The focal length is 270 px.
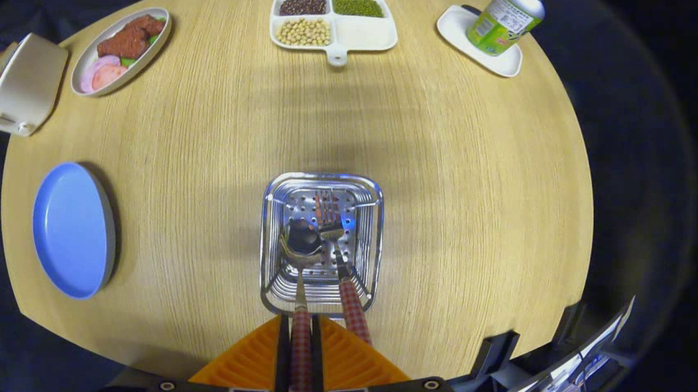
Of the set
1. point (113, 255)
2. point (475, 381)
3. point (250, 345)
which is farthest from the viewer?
point (475, 381)

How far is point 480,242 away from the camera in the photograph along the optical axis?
271 millimetres

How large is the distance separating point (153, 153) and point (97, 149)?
11.3cm

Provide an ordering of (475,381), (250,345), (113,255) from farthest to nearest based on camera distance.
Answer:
1. (475,381)
2. (113,255)
3. (250,345)

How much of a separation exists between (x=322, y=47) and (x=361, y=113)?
0.104 m

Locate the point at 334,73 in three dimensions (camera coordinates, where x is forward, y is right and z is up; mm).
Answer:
(277, -11, 160)

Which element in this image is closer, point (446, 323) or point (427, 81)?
point (446, 323)

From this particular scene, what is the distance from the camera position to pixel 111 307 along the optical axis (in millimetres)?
222

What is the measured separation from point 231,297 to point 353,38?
365mm

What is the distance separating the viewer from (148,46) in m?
0.244

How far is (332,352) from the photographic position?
9.8 cm

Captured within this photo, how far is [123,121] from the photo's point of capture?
0.248 m

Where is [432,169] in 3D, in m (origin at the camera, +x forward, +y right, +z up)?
(0.274, 0.088, 0.033)

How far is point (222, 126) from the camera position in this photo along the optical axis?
260mm

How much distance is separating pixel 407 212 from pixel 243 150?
0.182 metres

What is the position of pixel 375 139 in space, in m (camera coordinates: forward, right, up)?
(0.272, 0.029, 0.067)

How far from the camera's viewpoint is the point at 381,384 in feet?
0.240

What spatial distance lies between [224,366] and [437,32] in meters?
0.449

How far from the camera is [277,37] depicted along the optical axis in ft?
0.856

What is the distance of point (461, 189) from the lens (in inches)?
10.81

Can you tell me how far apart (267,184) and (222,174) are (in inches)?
1.98

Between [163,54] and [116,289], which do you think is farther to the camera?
[163,54]
